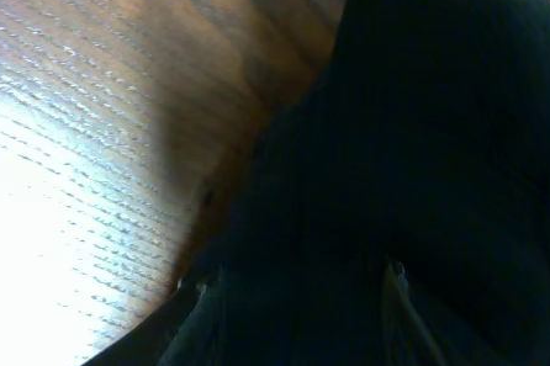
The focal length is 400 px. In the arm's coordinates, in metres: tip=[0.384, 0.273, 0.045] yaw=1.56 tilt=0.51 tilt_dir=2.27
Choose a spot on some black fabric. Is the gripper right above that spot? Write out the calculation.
Black fabric: pixel (434, 160)
Going straight down, the gripper lands at: (273, 257)
Offset right in the picture ≈ 0.050 m
Offset up in the picture ≈ 0.028 m
Picture right, in the arm's axes = (cos(yaw), sin(yaw)) = (cos(1.56), sin(1.56)) = (0.011, 1.000)
Picture up, in the arm's axes = (-sin(yaw), cos(yaw)) = (-1.000, 0.011)
Move = offset right × picture right + offset up × picture up = 0.050 × (0.011, 1.000) + 0.028 × (-1.000, 0.011) = (-0.027, 0.050) m
Target = tip + move = (0.384, 0.273) + (-0.027, 0.050) = (0.357, 0.323) m
Distance to move = √((-0.027)² + 0.050²) = 0.057 m
Lined up (within 0.02 m)? 0.057 ≥ 0.02, so no
